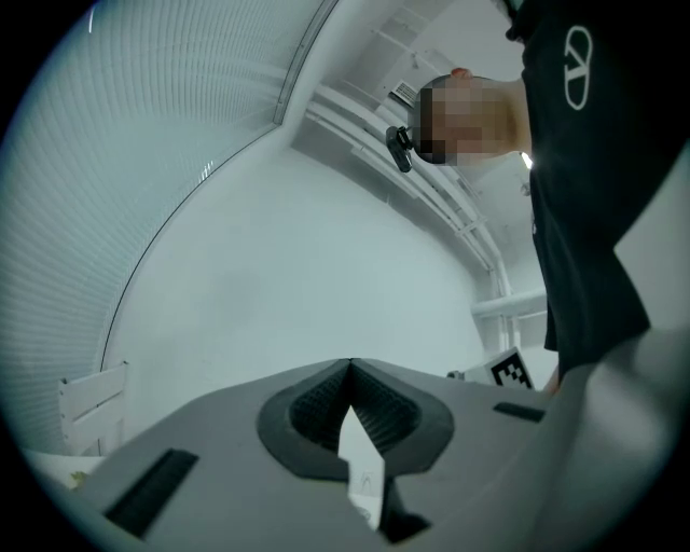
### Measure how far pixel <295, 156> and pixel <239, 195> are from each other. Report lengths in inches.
25.3 inches

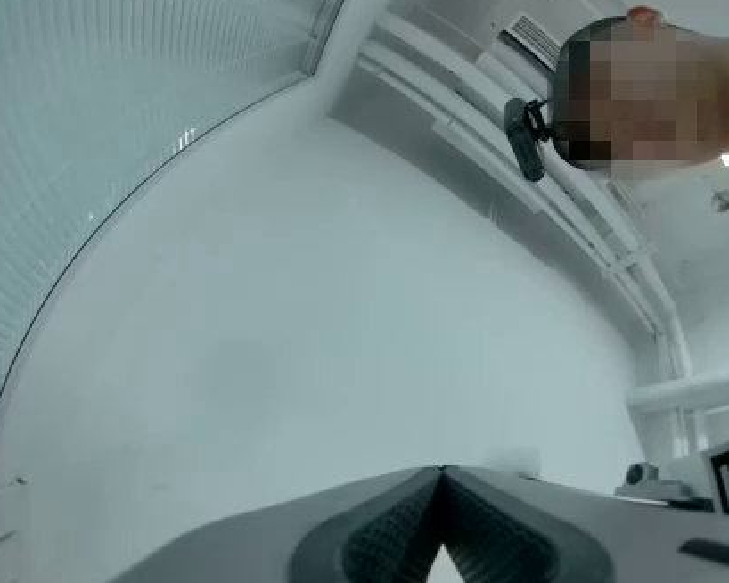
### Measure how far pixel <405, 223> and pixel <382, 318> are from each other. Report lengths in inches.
18.8 inches

